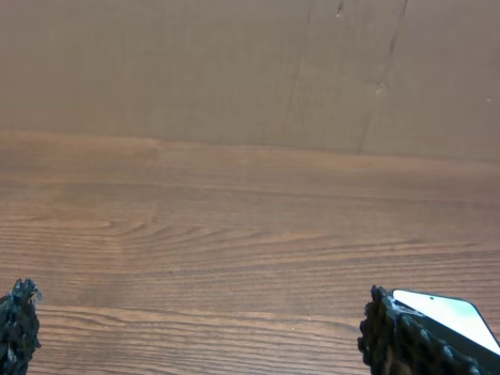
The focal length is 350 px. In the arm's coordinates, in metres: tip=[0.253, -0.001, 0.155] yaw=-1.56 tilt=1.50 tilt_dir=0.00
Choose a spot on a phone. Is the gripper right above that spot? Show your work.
Phone: pixel (452, 311)
Spot straight below the gripper: below the picture
Error right in the picture: about 0.241 m
Error up in the picture: about 0.147 m
Picture right, in the arm's axes = (cos(yaw), sin(yaw)) = (cos(-1.56), sin(-1.56)) = (0.011, -1.000)
Picture up, in the arm's axes = (-sin(yaw), cos(yaw)) = (1.000, 0.011)
Move = error right * picture right + error up * picture up = 0.241 * (0.011, -1.000) + 0.147 * (1.000, 0.011) = (0.150, -0.239) m
Target = tip + move = (0.253, -0.001) + (0.150, -0.239) = (0.403, -0.240) m
Distance to move = sqrt(0.150^2 + (-0.239)^2) = 0.282 m
Lined up (within 0.02 m)? 0.282 >= 0.02, so no
